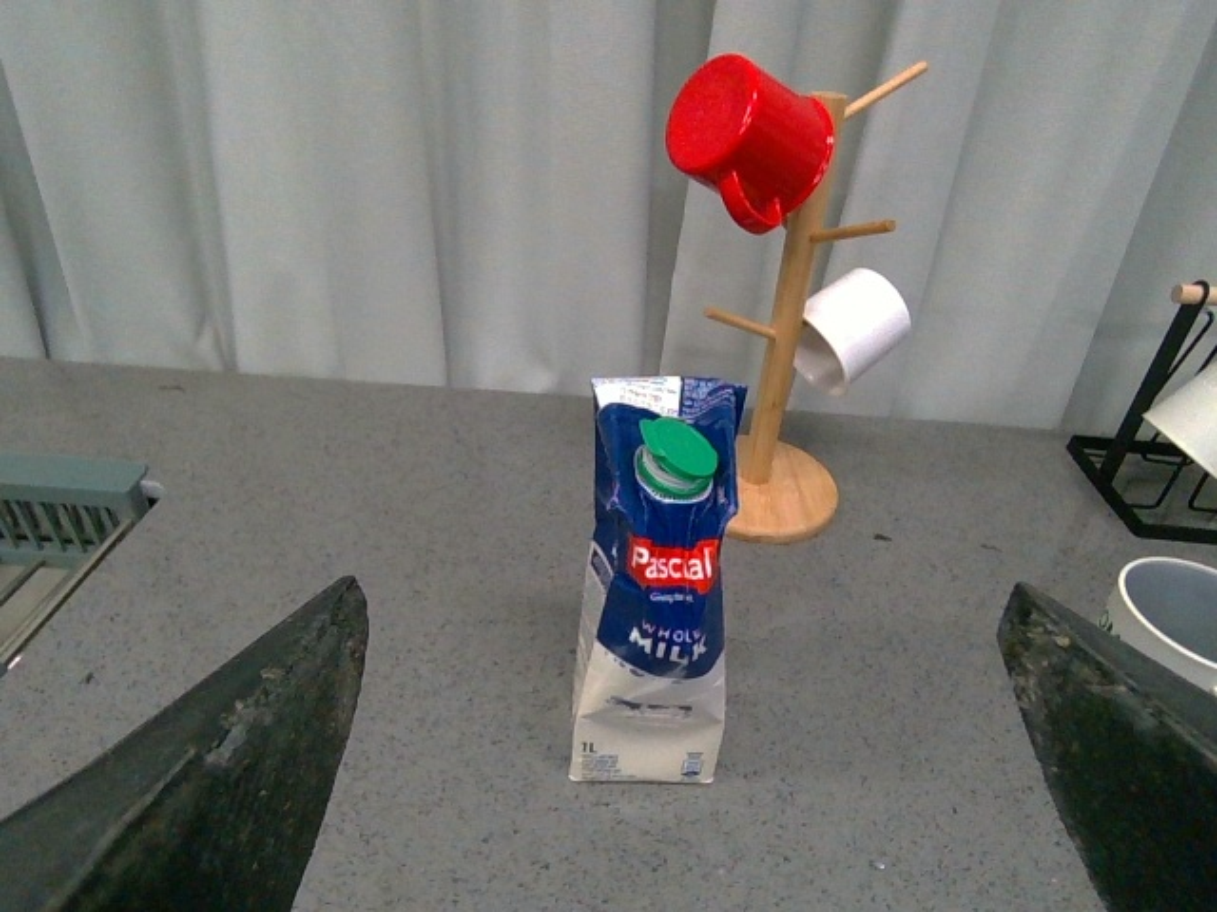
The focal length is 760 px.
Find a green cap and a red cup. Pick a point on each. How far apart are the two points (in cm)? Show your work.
Green cap: at (677, 460), depth: about 28.6 cm
Red cup: at (750, 137), depth: about 39.2 cm
Offset in the image plane: about 17.5 cm
Depth offset = 39.2 - 28.6 = 10.6 cm
Straight-line distance = sqrt(offset in the image plane^2 + depth offset^2) = sqrt(17.5^2 + 10.6^2) = 20.5 cm
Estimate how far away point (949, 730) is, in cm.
42.8
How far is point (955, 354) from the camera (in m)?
0.690
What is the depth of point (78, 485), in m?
0.562
